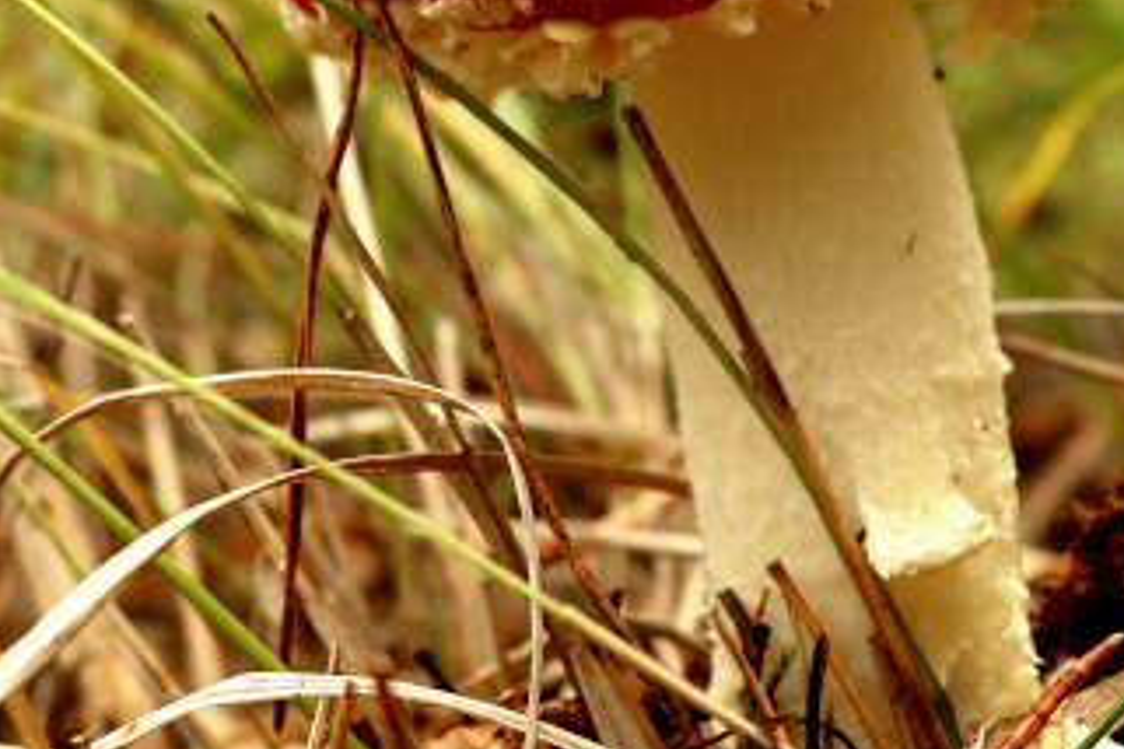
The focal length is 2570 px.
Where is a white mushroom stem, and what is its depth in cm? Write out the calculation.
Position in the image: (849, 337)
Endpoints: (779, 8), (968, 722)
Size in pixels = sqrt((968 - 779)^2 + (722 - 8)^2) = 739 px
Actual size ≈ 6.1 cm
Depth = focal length * actual size / size in pixels = 2570 * 6.1 / 739 = 21.2 cm
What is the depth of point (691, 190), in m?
0.218
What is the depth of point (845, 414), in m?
0.213
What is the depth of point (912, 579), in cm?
21.0
